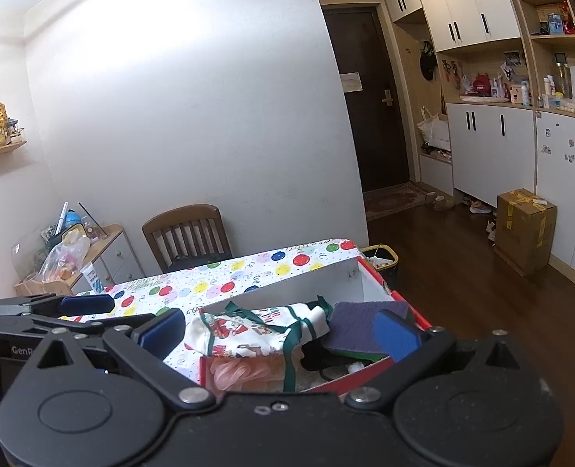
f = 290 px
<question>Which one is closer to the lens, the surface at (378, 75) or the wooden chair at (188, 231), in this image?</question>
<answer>The wooden chair at (188, 231)</answer>
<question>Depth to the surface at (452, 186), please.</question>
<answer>2.31 m</answer>
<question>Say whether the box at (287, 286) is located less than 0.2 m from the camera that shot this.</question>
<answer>No</answer>
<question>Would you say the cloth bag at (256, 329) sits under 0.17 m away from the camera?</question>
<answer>No</answer>
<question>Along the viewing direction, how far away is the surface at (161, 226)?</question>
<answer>1.33 m</answer>
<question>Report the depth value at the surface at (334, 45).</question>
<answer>2.43 m</answer>
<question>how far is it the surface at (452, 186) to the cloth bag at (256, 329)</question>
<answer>2.56 m</answer>
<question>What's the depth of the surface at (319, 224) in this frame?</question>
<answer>1.47 m</answer>
